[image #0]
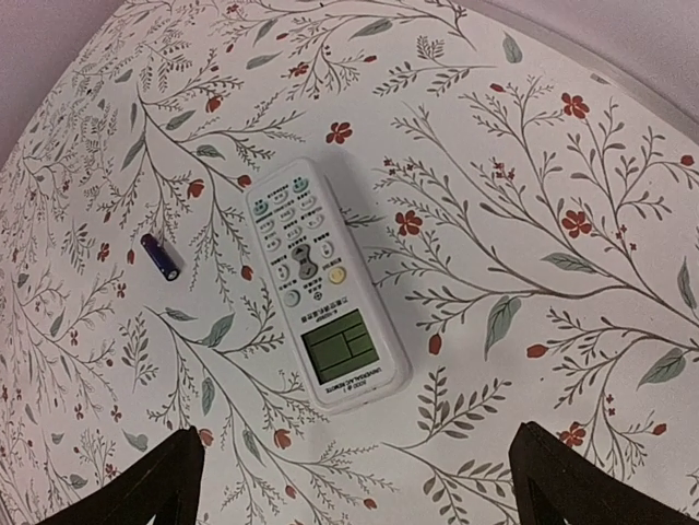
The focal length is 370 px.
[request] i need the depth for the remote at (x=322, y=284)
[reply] ~17.6 cm
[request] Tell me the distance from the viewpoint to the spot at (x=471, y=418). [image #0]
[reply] ~16.2 cm
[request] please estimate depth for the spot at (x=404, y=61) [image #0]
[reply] ~22.0 cm
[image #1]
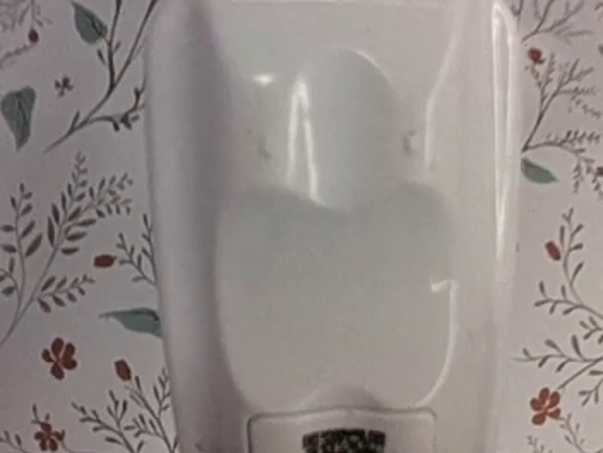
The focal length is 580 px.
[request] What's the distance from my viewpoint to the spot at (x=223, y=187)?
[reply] ~6.6 cm
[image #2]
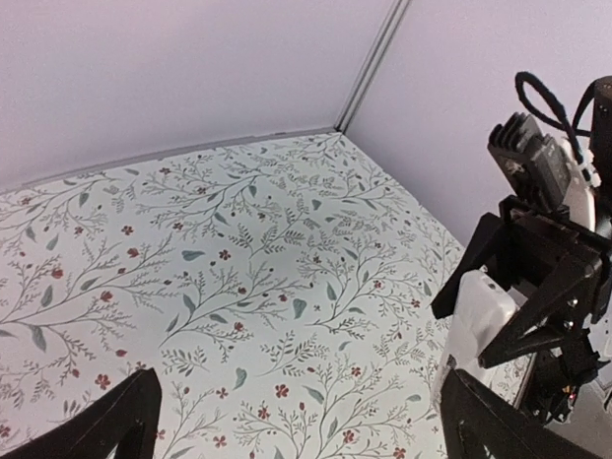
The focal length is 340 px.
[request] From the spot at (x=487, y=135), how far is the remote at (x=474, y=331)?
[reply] ~62.8 cm
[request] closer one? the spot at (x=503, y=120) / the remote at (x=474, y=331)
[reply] the remote at (x=474, y=331)
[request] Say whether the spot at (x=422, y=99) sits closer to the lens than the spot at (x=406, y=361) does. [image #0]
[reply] nope
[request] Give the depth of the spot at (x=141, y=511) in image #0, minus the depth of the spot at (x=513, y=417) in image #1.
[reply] -19.3 cm
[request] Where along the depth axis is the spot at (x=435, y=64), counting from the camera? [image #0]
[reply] ~21.4 cm
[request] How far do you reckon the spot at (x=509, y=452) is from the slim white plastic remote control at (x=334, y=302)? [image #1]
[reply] ~22.9 cm
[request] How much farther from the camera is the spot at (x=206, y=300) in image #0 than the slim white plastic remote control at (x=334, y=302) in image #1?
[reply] 15.0 cm
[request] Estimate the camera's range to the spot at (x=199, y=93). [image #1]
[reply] ~6.5 cm
